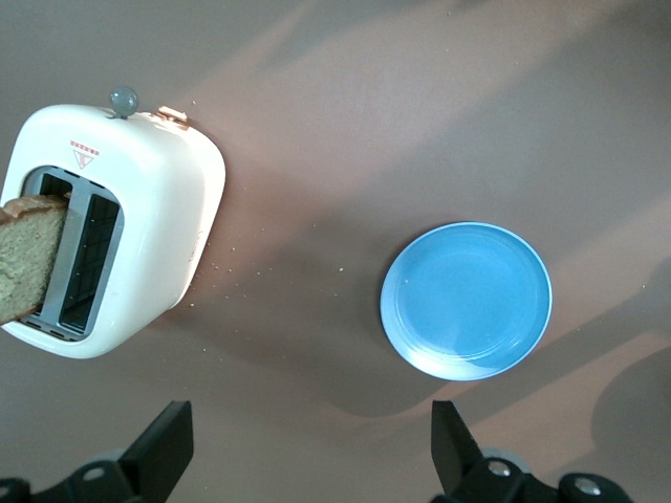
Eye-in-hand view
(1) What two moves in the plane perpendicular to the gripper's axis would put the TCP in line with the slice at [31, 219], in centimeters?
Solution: left by 22.9cm; up by 7.7cm
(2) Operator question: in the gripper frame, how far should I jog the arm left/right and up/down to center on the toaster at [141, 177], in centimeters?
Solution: left by 14.8cm; up by 11.1cm
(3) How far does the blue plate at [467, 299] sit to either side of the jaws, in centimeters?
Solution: right by 16.7cm
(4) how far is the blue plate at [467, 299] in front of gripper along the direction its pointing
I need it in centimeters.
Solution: approx. 33.4cm
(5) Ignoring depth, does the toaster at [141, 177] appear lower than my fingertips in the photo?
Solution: no
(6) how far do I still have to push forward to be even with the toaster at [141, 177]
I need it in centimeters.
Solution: approx. 16.8cm
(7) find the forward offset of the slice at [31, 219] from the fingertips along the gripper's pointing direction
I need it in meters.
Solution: approx. 0.156m
